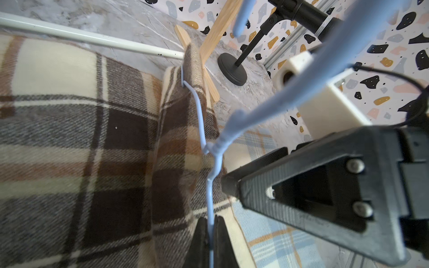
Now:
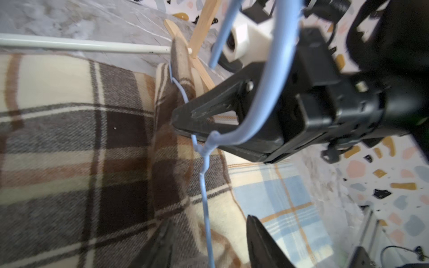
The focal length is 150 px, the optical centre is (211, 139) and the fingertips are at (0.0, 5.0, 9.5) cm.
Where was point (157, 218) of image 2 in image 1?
[153, 233]
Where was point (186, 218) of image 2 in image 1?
[190, 236]
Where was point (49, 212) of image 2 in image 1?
[29, 216]
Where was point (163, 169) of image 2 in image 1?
[168, 178]
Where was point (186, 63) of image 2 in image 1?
[200, 71]
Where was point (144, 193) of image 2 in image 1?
[140, 202]
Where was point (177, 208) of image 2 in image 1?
[181, 224]
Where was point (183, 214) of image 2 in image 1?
[186, 231]
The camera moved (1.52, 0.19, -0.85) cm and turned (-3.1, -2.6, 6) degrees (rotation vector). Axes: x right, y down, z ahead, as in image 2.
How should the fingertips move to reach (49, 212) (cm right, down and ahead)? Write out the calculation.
Same point in image 1: (29, 216)
Lens distortion: small
With the camera's turn undone = (29, 216) rotated by (3.1, 2.6, -6) degrees = (57, 219)
Parallax in x = 57 - 49 = 8 px, too small to triangulate
Depth by eye ≈ 12.5 cm
Right of the camera ≈ -13.6 cm
Down from the camera ≈ 5.7 cm
From the fingertips = (right, down, depth) - fingertips = (-13.6, 5.7, 12.5) - (0.0, 5.0, 9.5) = (-13.6, 0.7, 3.0) cm
Would the fingertips close on that exact spot? no
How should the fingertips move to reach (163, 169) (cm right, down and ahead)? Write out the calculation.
Same point in image 1: (168, 178)
Lens distortion: small, but non-square pixels can throw off triangulation
Depth by eye ≈ 14.5 cm
Right of the camera ≈ -4.7 cm
Down from the camera ≈ 2.7 cm
From the fingertips = (right, down, depth) - fingertips = (-4.7, 2.7, 14.5) - (0.0, 5.0, 9.5) = (-4.7, -2.3, 5.0) cm
Would the fingertips close on that exact spot? no
